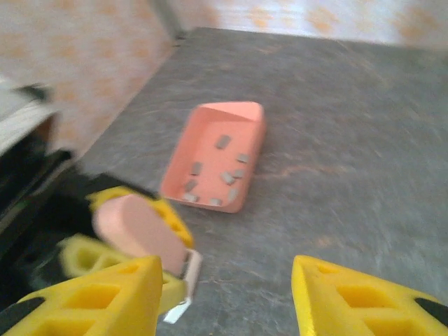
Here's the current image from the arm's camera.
Compared with the jaws, is the pink tray seen at (239, 120) on the left or the right? Right
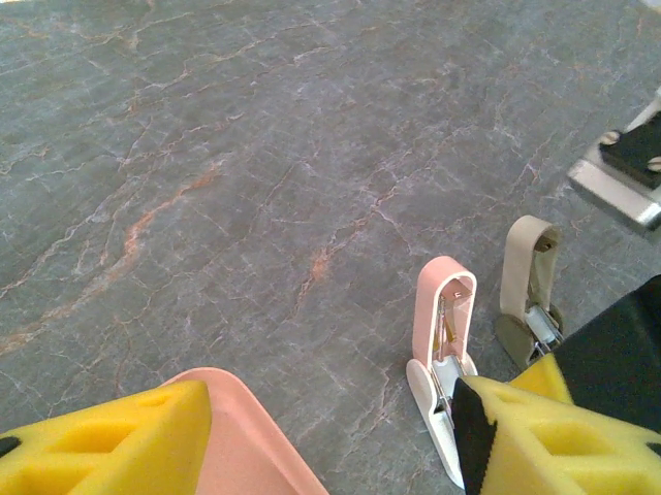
Compared with the jaws, is the stapler seen at (441, 360) on the left or the right? Right
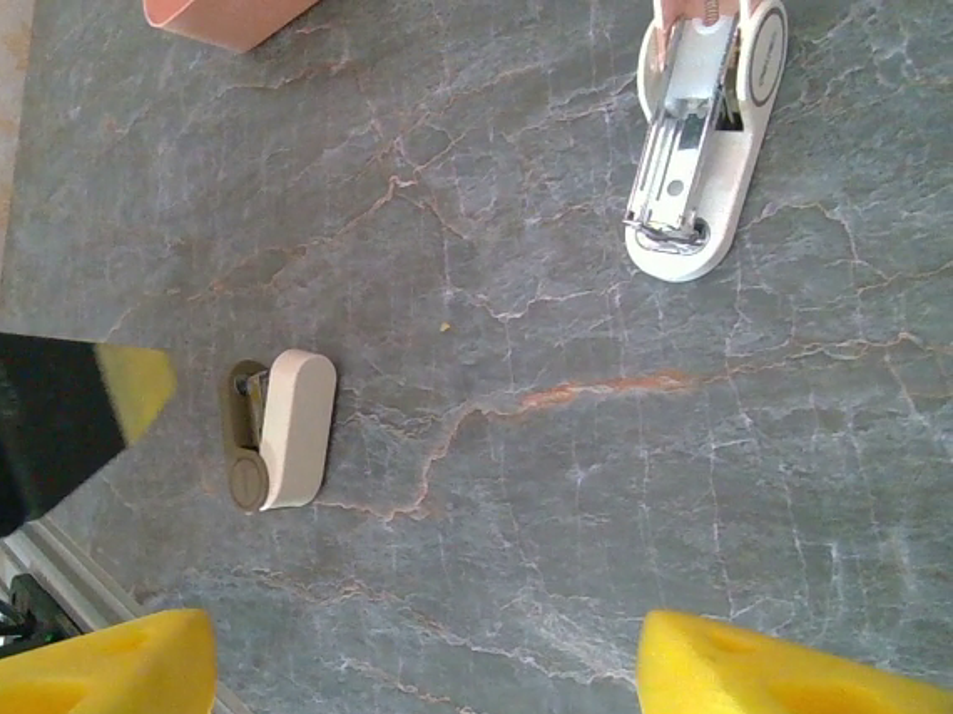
Compared with the jaws, is the stapler seen at (706, 96) on the left or the right? Right
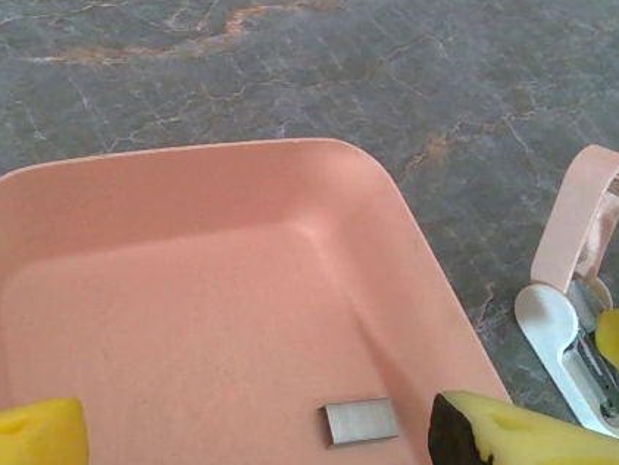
Compared with the jaws, is the pink tray seen at (213, 293) on the left or the right? Left
